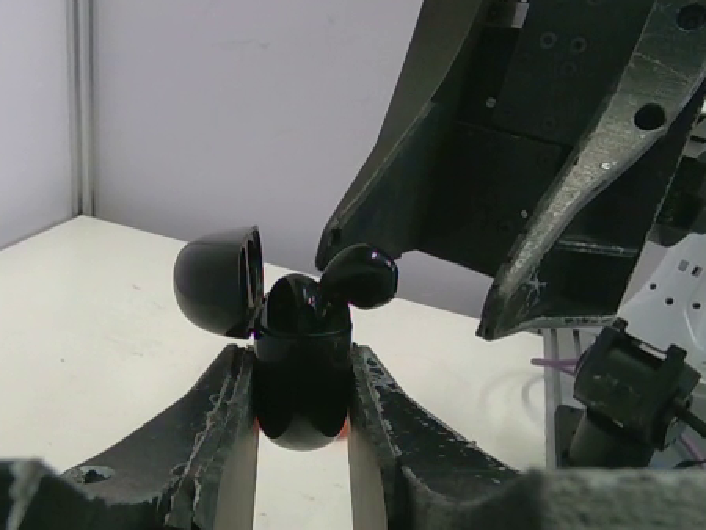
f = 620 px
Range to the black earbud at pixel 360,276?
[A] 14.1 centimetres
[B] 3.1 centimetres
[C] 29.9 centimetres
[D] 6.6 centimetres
A
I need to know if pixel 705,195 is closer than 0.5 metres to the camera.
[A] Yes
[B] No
A
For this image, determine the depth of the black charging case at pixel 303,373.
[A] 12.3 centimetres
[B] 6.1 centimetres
A
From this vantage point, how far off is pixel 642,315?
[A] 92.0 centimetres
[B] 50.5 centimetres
B
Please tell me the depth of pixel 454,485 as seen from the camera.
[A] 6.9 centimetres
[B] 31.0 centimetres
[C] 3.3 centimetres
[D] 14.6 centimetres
A
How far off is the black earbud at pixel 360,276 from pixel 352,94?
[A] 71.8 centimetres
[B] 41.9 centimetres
A
